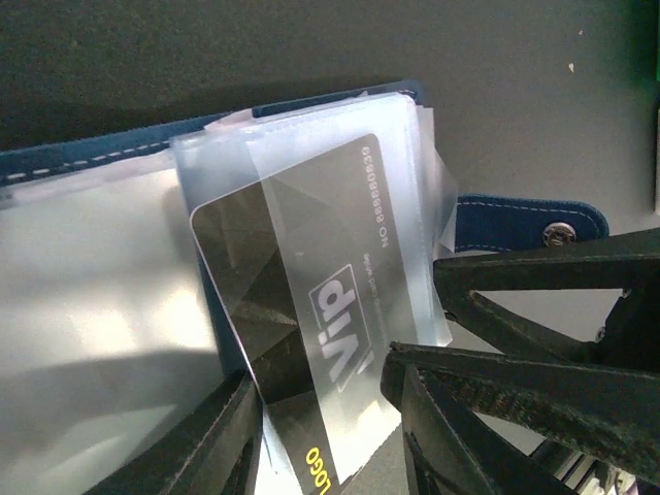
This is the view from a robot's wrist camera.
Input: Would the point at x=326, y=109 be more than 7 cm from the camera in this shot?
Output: Yes.
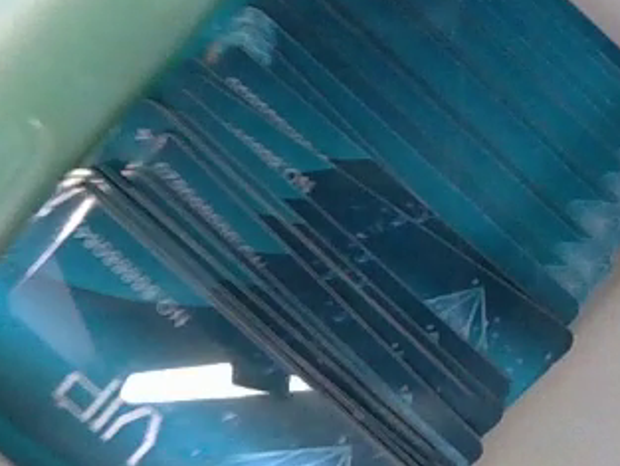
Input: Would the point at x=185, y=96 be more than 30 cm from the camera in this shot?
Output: No.
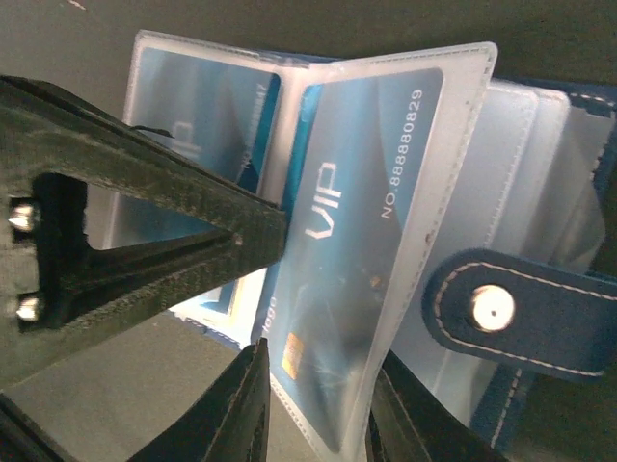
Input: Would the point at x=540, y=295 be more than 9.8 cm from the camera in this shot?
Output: No.
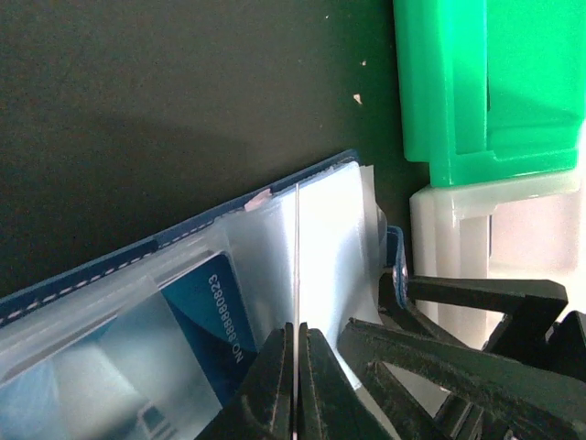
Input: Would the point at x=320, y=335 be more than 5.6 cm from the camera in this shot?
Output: Yes.
